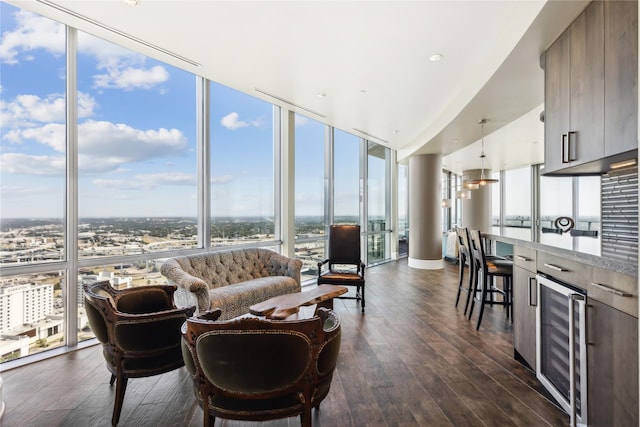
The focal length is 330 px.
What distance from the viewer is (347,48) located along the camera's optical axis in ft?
11.2

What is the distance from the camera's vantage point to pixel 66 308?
10.6 ft

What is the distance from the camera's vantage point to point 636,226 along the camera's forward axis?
2.36 m

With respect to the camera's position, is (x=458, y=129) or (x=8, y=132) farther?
(x=458, y=129)

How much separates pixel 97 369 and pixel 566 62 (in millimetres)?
4562

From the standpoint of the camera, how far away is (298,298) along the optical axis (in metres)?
3.35

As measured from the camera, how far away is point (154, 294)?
2.73 metres

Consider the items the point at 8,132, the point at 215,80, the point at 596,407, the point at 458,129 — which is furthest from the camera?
the point at 458,129

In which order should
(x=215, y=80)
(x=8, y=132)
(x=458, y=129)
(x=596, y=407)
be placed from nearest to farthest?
(x=596, y=407) < (x=8, y=132) < (x=215, y=80) < (x=458, y=129)

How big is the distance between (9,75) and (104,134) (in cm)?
86

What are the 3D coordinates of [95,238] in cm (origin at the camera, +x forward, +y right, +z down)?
(346, -238, 27)

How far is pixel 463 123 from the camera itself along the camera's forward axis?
5.00 meters

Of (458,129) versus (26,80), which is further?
(458,129)

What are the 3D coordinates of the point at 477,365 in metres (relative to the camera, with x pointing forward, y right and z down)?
(2.89, 1.39, 1.35)

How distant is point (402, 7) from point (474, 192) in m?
9.08

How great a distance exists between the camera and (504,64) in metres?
3.05

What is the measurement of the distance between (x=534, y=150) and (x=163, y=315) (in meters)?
9.04

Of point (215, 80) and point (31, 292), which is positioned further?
point (215, 80)

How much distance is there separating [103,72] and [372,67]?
3001mm

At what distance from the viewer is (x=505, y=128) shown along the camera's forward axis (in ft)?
20.0

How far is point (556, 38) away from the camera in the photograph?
2613mm

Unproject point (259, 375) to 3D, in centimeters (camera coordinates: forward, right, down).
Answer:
(152, -28, 76)

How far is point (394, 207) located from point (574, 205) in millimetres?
4779
